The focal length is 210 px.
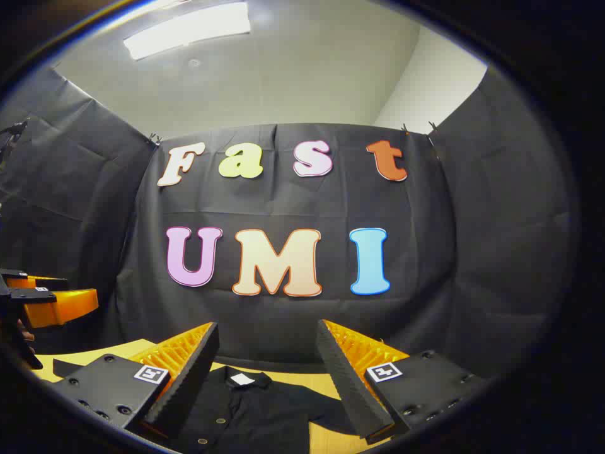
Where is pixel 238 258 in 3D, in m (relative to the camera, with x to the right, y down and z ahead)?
(-0.261, 0.146, 0.816)

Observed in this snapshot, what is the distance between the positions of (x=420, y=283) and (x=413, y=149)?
79.6 cm

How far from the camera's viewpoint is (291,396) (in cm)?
38.4

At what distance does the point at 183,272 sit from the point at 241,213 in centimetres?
39.1

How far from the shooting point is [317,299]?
761 millimetres

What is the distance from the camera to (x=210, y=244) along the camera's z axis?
0.83 metres

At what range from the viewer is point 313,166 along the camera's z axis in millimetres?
975

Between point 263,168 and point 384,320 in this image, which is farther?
point 263,168

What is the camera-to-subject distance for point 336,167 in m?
0.97

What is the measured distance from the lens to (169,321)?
2.256ft

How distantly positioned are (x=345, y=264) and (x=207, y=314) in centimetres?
62.5

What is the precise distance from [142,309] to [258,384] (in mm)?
639

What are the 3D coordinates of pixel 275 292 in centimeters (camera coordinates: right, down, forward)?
(-10.1, 29.0, 77.0)

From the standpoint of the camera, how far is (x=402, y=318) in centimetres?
72.8

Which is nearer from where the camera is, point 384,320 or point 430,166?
point 384,320

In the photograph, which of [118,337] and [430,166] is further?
[430,166]

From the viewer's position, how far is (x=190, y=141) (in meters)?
1.01

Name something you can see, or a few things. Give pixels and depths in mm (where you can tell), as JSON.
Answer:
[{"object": "black garment", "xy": [249, 410]}, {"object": "white neck label", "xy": [242, 379], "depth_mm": 441}, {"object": "counter", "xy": [327, 384], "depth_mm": 463}]
